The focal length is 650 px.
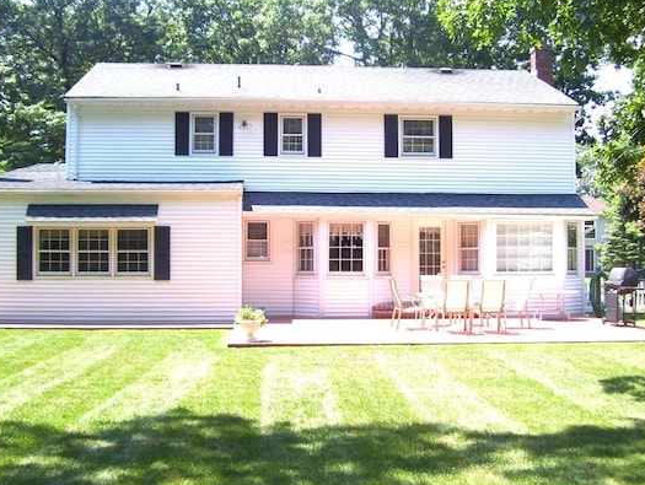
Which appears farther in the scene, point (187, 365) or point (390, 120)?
point (390, 120)

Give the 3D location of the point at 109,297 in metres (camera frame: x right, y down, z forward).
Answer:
(-4.94, 1.29, 15.01)

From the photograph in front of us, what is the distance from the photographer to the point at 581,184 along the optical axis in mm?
47775

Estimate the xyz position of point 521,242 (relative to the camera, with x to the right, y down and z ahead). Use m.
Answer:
(5.06, 0.00, 16.45)

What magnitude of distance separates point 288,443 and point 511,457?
6.17 ft

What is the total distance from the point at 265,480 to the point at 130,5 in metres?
34.1

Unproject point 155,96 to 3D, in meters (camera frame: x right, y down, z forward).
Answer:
(-4.38, -3.83, 16.90)

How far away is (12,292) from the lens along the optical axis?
1488cm

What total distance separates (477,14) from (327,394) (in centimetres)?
562

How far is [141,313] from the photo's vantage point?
1499 cm

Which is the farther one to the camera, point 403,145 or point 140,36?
point 140,36

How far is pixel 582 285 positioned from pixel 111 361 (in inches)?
492

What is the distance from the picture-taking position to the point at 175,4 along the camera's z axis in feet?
120

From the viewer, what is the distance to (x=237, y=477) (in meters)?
4.82

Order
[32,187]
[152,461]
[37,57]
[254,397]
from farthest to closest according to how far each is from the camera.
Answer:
[37,57] > [32,187] > [254,397] > [152,461]

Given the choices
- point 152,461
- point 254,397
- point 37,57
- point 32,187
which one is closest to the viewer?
point 152,461

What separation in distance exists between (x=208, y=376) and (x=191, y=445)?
3066 mm

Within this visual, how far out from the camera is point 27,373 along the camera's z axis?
28.4 feet

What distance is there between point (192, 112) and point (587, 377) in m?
12.2

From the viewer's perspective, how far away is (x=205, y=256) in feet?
49.0

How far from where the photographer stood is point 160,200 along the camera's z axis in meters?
15.0

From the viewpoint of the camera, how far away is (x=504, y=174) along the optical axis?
17678 millimetres
